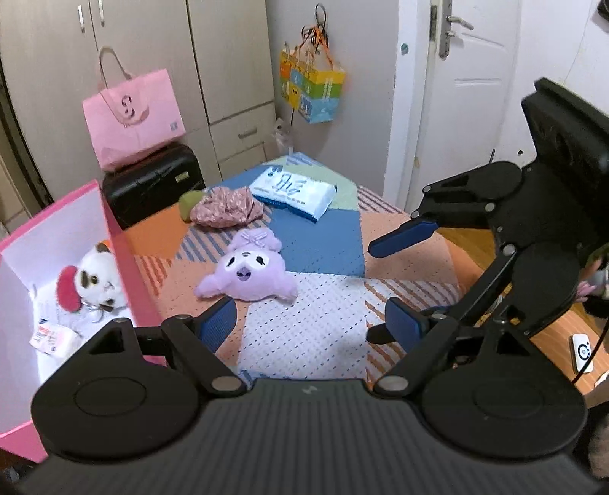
whats closer to the camera the tissue pack at pixel 295,188 or the pink floral cloth at pixel 226,205
Answer in a sentence. The pink floral cloth is nearer.
I need to know if the purple plush at pixel 245,272 is closer than 160 millimetres to the camera. True or false? False
i need the depth for the pink tote at pixel 133,118
Answer in a sentence. It's roughly 738 millimetres from the lens.
Report the depth value at the black suitcase at pixel 152,187. Tell me briefly. About 809 millimetres.
Of pixel 221,160 and pixel 199,230, which one is farther from the camera? Answer in a sentence. That would be pixel 221,160.
